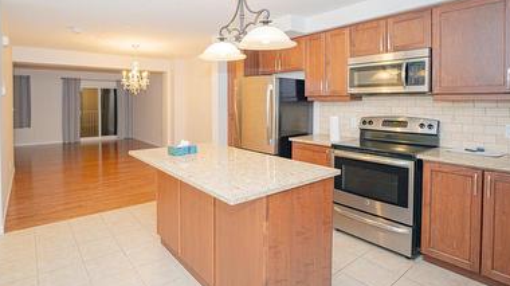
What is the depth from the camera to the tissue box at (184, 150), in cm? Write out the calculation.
Edges: (167, 151), (197, 149)
Actual span across the view ~ 25.9 cm
Span in pixels = sqrt((197 - 167)**2 + (151 - 149)**2) = 30 px
Focal length ~ 280 px
Distance from the camera = focal length * actual span / span in pixels = 280 * 25.9 / 30 = 241.7 cm
